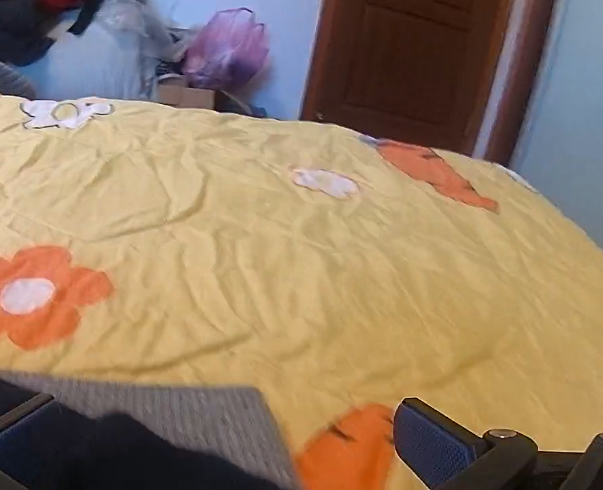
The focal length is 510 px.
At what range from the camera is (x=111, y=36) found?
59.91 inches

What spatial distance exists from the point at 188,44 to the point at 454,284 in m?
1.76

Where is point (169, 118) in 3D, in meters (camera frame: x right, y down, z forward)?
(-0.140, -0.139, 0.525)

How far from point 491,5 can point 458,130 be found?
65.2 cm

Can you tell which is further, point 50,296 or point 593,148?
point 593,148

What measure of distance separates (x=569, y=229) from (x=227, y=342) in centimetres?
42.7

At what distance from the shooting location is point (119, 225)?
1.096ft

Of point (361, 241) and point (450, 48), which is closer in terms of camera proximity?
point (361, 241)

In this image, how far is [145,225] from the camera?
33.9 cm

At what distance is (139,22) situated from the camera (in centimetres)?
158.2

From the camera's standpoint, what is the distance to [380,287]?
0.33 metres

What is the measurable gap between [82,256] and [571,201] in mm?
1031

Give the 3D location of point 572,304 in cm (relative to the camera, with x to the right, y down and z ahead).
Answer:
(22.0, 4.3, 36.5)

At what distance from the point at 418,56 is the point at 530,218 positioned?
1.91m

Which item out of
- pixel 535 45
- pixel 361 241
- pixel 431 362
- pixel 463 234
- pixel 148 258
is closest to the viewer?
pixel 431 362

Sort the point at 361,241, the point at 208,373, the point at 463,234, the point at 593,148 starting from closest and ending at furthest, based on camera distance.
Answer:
the point at 208,373
the point at 361,241
the point at 463,234
the point at 593,148

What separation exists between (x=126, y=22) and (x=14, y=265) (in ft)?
5.08

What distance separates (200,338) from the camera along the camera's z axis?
255 mm

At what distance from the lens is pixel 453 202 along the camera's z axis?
0.48 meters

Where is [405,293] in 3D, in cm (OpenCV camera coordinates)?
(6.9, 3.1, 32.8)

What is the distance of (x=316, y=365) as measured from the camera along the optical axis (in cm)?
25.0

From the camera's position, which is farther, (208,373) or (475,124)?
(475,124)

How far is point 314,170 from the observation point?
0.48 metres
